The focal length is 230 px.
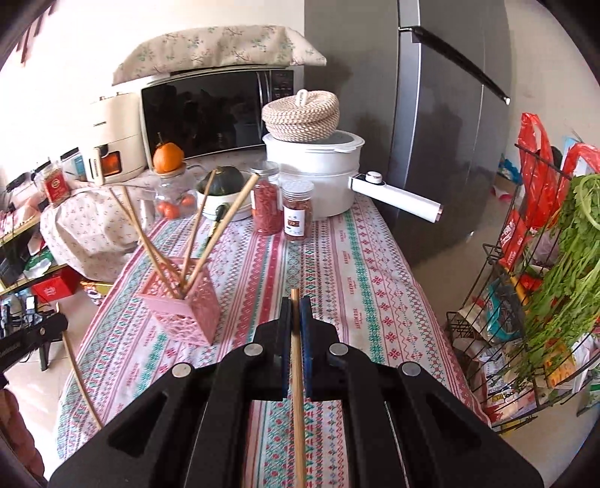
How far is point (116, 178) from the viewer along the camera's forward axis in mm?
552

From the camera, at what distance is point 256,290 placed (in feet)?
1.232

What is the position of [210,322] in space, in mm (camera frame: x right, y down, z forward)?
(-117, 101, 289)

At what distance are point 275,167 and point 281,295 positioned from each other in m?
0.235

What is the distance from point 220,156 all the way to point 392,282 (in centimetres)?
58.6

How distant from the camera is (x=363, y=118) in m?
0.608

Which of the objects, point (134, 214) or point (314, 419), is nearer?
point (314, 419)

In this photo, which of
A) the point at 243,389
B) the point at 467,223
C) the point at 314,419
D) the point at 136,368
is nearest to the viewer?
the point at 243,389

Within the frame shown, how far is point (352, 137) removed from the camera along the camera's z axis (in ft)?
1.658

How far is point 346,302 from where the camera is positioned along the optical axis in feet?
1.154

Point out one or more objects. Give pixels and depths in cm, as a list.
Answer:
- patterned tablecloth [356,270]: 41.0 cm
- microwave [210,112]: 53.7 cm
- pink holder [183,312]: 23.7 cm
- squash [221,183]: 50.2 cm
- white pot [318,172]: 45.6 cm

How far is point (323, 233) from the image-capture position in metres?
0.506

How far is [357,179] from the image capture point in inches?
18.94

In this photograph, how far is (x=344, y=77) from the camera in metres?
0.606

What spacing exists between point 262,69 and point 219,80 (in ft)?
0.411

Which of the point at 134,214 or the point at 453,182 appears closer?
the point at 134,214

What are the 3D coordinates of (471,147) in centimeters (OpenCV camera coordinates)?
(63.8, -36.7, 60.2)

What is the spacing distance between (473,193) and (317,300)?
91.7cm
